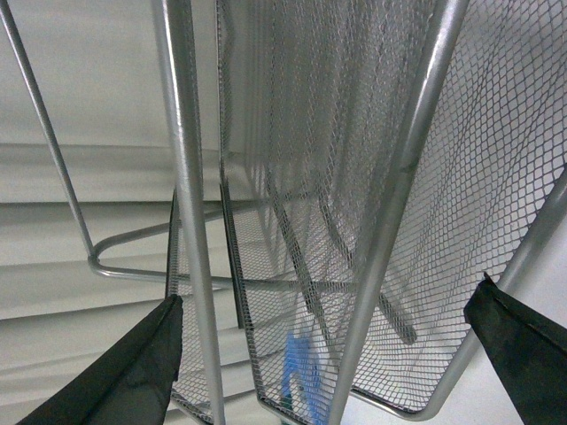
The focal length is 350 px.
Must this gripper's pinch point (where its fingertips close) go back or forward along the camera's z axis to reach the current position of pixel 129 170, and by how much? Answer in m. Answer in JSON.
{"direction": "forward", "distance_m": 0.311}

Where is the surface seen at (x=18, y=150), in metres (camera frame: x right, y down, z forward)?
(-0.278, -0.069, 0.365)

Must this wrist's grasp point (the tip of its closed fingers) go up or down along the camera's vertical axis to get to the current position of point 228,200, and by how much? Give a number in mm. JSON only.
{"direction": "up", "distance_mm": 40}

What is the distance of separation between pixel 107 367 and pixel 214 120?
1.193 ft

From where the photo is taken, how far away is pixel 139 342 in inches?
3.07

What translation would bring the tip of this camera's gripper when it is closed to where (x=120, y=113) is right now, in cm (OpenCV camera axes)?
(-18.3, -13.3, 27.5)

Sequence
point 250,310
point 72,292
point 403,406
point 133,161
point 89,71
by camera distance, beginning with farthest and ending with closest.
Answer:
point 72,292 > point 133,161 > point 89,71 > point 250,310 > point 403,406

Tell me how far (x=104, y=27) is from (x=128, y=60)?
0.033 meters

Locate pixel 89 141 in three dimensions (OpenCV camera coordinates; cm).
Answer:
(-21.1, -8.2, 38.1)

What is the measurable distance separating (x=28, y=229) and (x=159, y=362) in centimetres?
43.0

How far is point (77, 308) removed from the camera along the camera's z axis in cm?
49.7

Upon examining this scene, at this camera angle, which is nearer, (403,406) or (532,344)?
(532,344)

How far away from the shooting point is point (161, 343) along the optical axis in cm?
8.4

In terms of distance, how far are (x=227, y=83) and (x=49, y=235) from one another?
0.933ft

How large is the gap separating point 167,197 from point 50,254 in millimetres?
166

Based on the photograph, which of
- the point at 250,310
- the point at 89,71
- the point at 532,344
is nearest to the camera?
the point at 532,344

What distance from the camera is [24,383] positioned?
54.1 cm

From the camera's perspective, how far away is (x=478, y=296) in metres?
0.098

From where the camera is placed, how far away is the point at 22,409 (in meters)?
0.572

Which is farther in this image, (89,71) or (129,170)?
(129,170)

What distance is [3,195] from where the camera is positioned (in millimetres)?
384

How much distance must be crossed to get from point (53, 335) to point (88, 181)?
0.263 metres

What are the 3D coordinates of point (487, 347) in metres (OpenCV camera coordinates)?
(0.055, 0.035, 0.094)

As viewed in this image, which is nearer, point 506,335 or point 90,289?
point 506,335

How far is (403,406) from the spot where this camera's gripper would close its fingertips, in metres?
0.135

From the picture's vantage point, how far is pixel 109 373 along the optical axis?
6.9 cm

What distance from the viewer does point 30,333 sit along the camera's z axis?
496 mm
